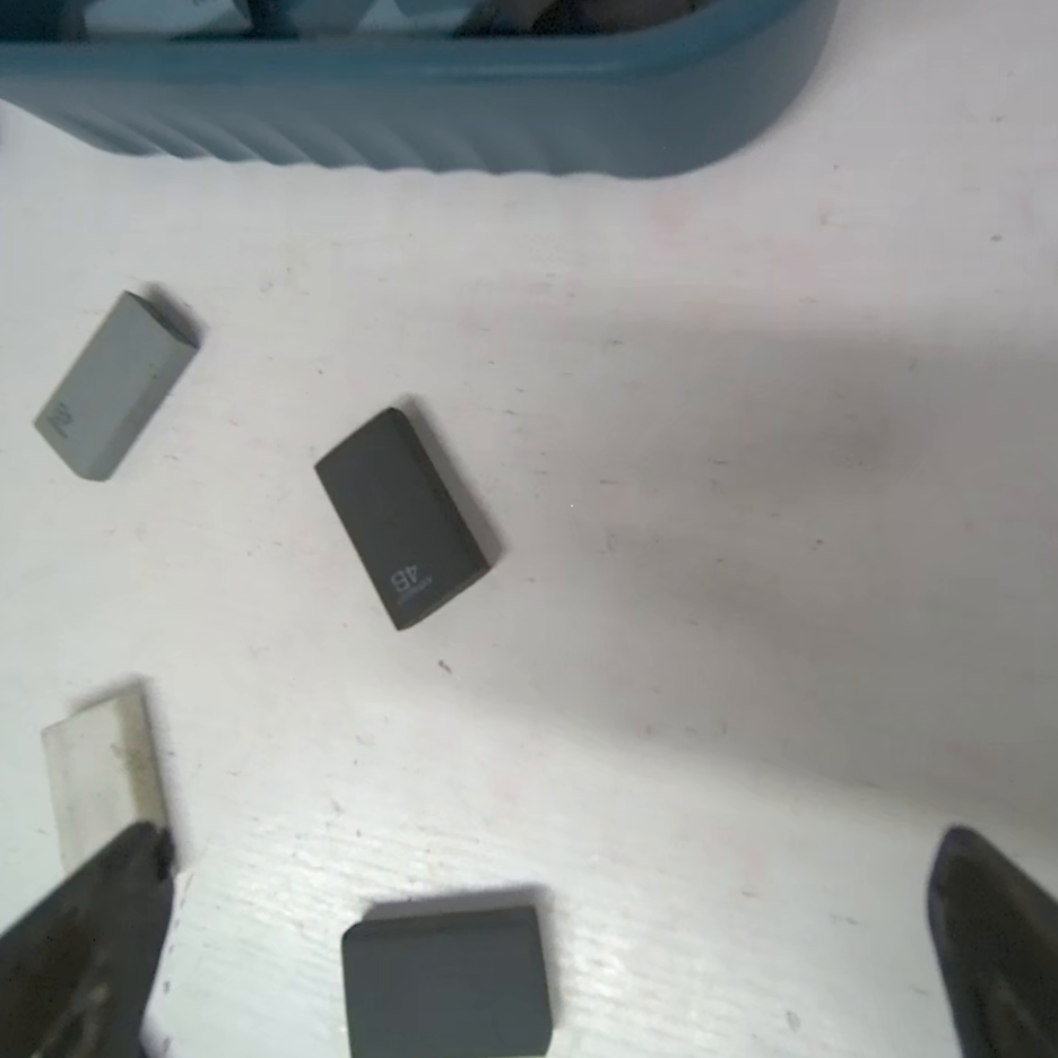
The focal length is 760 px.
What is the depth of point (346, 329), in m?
0.202
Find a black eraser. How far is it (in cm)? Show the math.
Position in the image: (447, 982)
Endpoints: (345, 996), (546, 980)
Apparent size = sqrt((546 - 345)^2 + (996 - 980)^2) = 202 px
Physical size: about 4.6 cm
Depth = focal length * physical size / apparent size = 760 * 4.6 / 202 = 17.3 cm
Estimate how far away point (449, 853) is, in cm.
17.6
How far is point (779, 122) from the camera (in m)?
0.180
